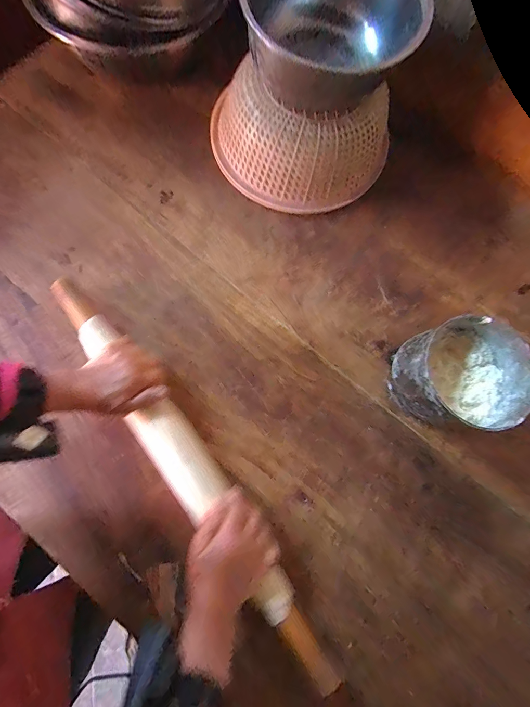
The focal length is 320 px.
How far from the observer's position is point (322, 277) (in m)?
0.508

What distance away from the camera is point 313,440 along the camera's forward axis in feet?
1.485

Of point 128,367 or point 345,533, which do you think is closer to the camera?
point 128,367

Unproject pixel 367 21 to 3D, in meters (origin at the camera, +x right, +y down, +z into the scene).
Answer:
(0.136, -0.448, 0.428)

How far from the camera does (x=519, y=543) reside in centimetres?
46.5

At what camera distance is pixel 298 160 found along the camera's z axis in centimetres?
45.5

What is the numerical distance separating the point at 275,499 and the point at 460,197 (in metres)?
0.600

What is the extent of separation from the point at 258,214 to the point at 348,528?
47.6 cm

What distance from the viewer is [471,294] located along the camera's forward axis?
20.98 inches

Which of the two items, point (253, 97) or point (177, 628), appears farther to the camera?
point (253, 97)

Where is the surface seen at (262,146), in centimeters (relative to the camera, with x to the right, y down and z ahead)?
(-0.6, -30.4, 45.6)

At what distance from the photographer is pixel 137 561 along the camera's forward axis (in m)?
0.400

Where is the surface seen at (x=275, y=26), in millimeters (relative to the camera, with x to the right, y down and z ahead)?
(13, -460, 432)

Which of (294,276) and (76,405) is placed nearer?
(76,405)

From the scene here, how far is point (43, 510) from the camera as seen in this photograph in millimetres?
389

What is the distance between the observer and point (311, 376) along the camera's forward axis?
18.47 inches

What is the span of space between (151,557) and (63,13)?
31.15 inches

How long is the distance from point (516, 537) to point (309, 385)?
0.325 m

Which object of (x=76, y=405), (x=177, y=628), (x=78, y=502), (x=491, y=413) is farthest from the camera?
(x=491, y=413)

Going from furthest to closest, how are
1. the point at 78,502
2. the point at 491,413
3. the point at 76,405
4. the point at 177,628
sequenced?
the point at 491,413, the point at 78,502, the point at 76,405, the point at 177,628

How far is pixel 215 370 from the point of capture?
0.456 metres

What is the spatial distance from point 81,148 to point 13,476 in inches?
20.48

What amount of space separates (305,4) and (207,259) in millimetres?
365
